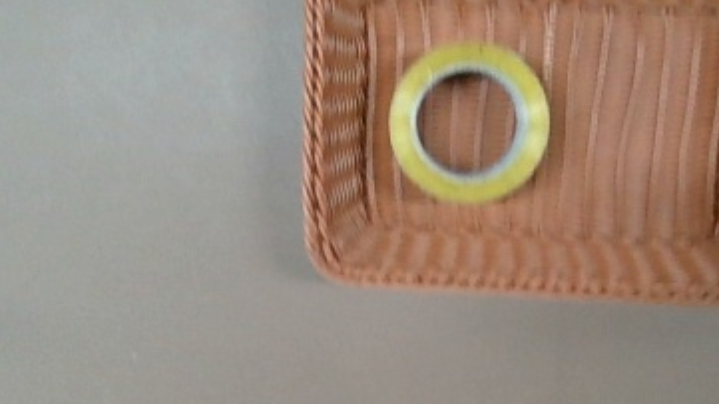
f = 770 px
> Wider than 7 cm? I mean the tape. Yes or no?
Yes
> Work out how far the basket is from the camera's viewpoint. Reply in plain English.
The distance from the camera to the basket is 57.7 cm.
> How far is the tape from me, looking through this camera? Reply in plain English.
Measured from the camera, the tape is 56.3 cm away.
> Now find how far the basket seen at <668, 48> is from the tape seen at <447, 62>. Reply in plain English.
The real-world distance between the tape seen at <447, 62> and the basket seen at <668, 48> is approximately 16.7 cm.
